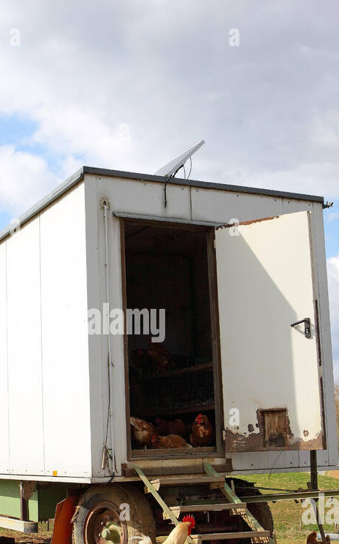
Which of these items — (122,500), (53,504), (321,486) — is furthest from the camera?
(321,486)

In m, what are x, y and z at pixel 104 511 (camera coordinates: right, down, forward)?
(-0.74, 2.77, 7.90)

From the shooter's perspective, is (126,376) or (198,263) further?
(198,263)

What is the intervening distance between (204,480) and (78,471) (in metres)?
1.38

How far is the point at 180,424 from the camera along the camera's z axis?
9172 millimetres

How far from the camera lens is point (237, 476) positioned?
26.5ft

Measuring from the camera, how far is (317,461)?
8220mm

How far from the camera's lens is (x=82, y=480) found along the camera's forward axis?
7328mm

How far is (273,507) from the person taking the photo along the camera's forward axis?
17577 millimetres

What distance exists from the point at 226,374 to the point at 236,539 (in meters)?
2.26

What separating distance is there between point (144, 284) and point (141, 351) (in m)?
1.26

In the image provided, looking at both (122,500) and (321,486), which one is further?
(321,486)

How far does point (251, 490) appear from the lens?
8560 mm

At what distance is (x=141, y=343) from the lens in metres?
11.6

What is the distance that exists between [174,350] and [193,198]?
11.7 ft

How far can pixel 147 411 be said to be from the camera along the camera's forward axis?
10057 millimetres

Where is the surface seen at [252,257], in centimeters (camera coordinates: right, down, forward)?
(97, -16, 842)

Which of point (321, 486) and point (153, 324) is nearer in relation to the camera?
point (153, 324)

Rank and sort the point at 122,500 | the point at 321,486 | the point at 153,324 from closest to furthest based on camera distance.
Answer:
the point at 122,500 → the point at 153,324 → the point at 321,486

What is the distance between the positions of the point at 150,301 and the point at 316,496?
5297 mm

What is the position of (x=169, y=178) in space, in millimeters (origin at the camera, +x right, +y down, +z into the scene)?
(-11, -1069, 8361)

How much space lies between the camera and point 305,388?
7.99m

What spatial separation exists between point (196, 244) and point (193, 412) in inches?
111
